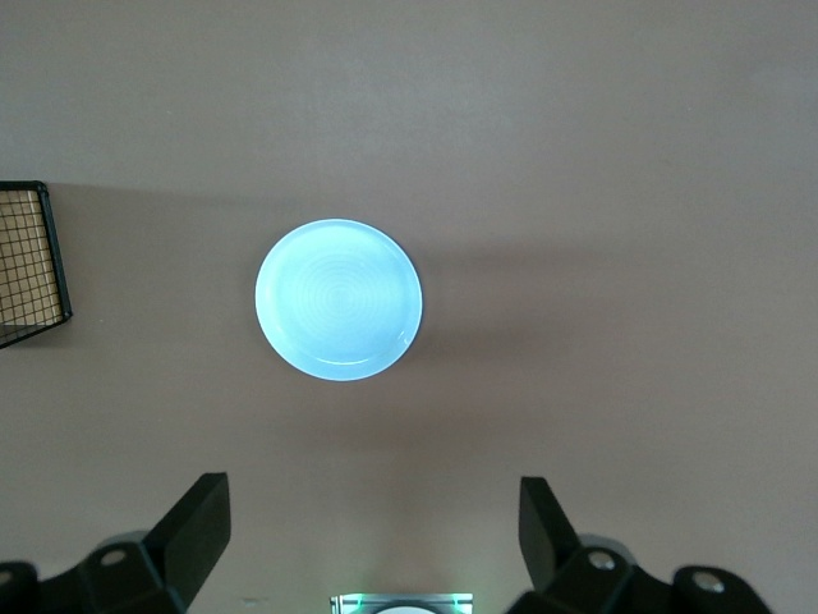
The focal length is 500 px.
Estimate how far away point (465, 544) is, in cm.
64.9
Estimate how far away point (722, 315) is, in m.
0.56
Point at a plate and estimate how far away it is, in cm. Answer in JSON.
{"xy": [339, 297], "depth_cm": 56.1}
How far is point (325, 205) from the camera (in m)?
0.54
